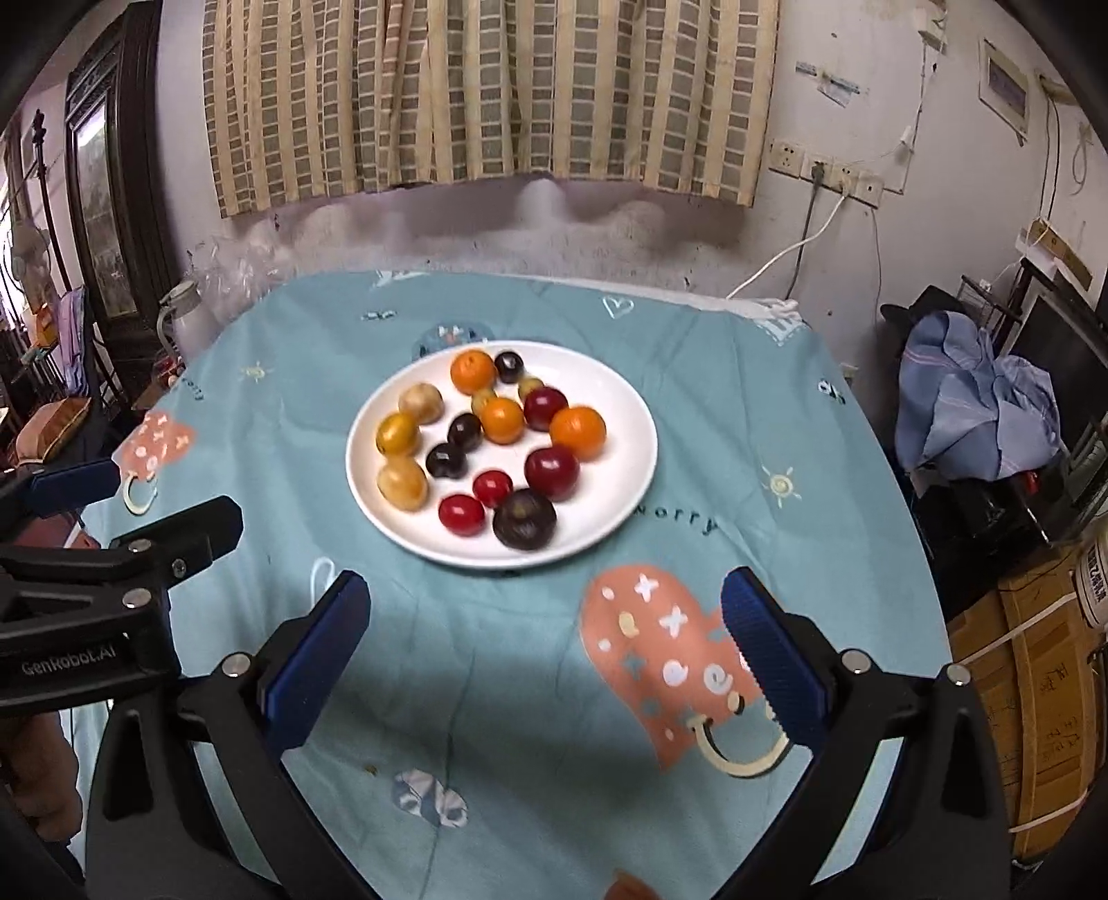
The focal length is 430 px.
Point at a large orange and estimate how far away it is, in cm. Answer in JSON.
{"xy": [579, 429], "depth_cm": 33.0}
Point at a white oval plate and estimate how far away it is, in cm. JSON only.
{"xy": [613, 482], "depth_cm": 33.4}
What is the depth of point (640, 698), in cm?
22.2
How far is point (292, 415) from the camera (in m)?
0.391
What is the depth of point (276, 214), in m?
0.938
